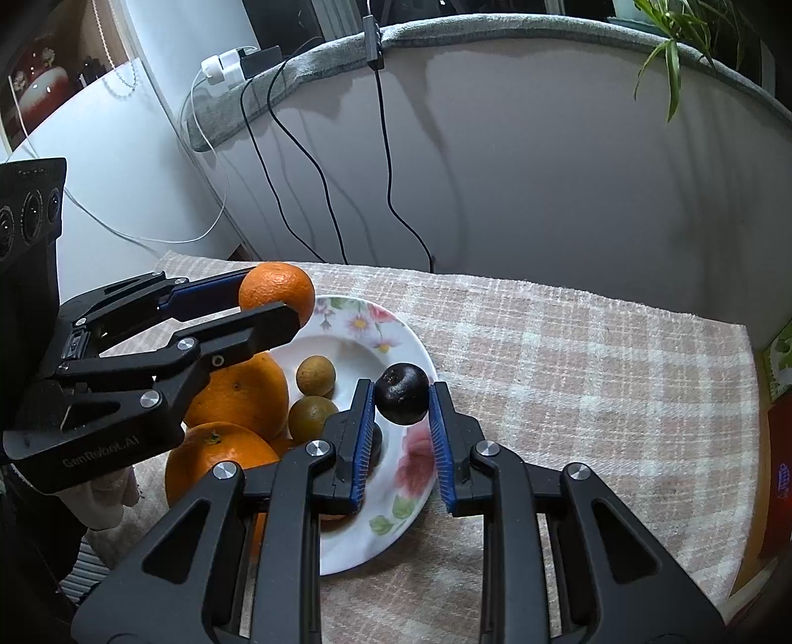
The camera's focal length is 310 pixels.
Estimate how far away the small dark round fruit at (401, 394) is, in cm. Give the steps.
Real size ≈ 2.6 cm
Opposite edges: (401, 362), (401, 425)
Apparent size = 425 - 362 = 63 px
Distance from the camera = focal length * real size / apparent size = 310 * 2.6 / 63 = 12.8 cm
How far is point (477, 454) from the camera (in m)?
0.08
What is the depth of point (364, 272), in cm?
26.9
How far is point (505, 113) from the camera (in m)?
0.26
